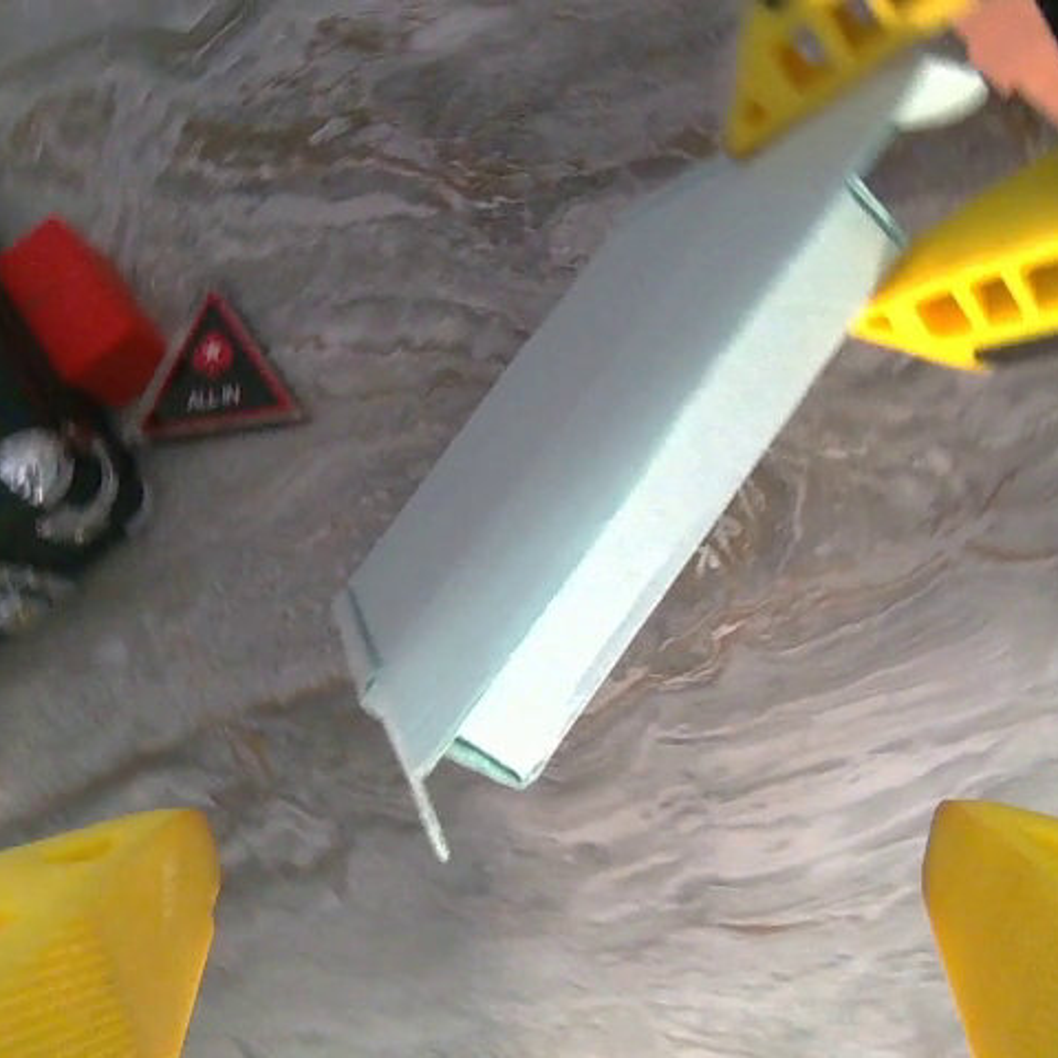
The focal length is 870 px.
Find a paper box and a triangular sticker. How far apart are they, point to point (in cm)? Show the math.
Paper box: at (618, 474), depth ≈ 14.2 cm
Triangular sticker: at (214, 373), depth ≈ 30.7 cm
Difference across the image ≈ 13.9 cm
Depth difference = 30.7 - 14.2 = 16.5 cm
Straight-line distance = sqrt(difference across the image^2 + depth difference^2) = sqrt(13.9^2 + 16.5^2) = 21.6 cm
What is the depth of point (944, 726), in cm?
25.4
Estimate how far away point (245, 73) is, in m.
0.341
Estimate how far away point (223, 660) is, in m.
0.293
